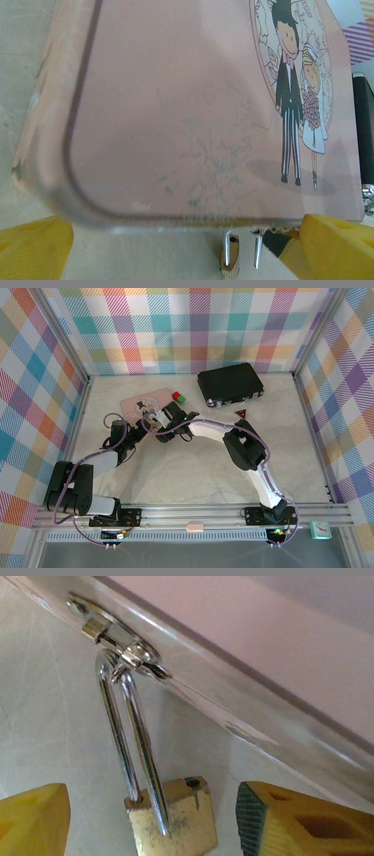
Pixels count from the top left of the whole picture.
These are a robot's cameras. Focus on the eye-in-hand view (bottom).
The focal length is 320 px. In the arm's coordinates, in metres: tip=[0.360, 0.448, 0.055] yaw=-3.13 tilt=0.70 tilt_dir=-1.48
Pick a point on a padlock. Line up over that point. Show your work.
Padlock: at (173, 829)
Going straight down, the gripper lands at: (156, 795)
Offset right in the image ~ 0.005 m
Offset up in the image ~ -0.012 m
Image right, in the arm's axes = (cos(yaw), sin(yaw)) = (cos(-3.13), sin(-3.13)) = (-1.000, -0.012)
Image up, in the arm's axes = (-sin(yaw), cos(yaw)) = (0.012, -1.000)
Move = offset right * image right + offset up * image up = 0.005 * (-1.000, -0.012) + (-0.012) * (0.012, -1.000) = (-0.005, 0.012) m
Target = tip + move = (0.360, 0.448) + (-0.005, 0.012) = (0.355, 0.460) m
Length of the move = sqrt((-0.005)**2 + 0.012**2) = 0.013 m
Lined up to begin with (within 0.02 m)? 0.013 < 0.02, so yes
